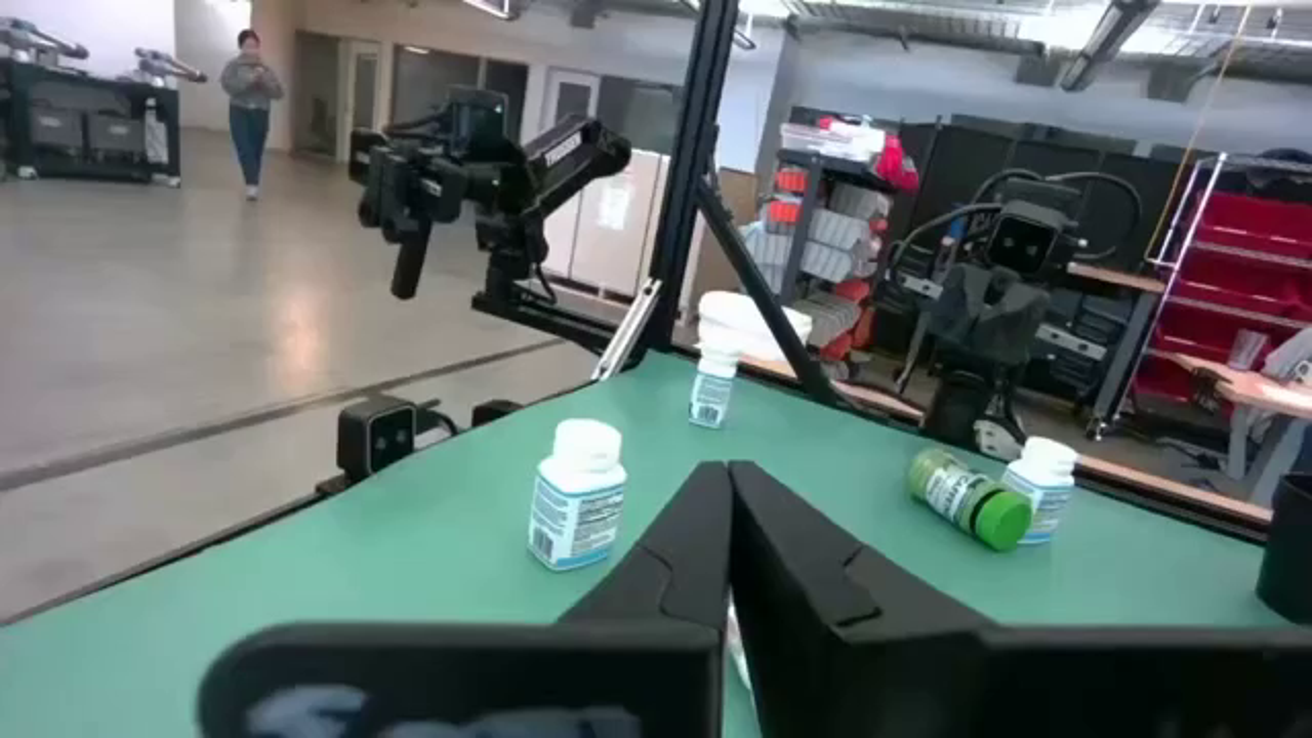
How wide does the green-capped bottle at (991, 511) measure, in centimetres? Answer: 4.7
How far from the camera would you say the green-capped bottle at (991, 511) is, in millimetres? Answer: 517
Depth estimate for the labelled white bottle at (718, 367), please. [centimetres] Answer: 65.3
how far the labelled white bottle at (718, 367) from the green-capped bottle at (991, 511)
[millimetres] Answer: 269
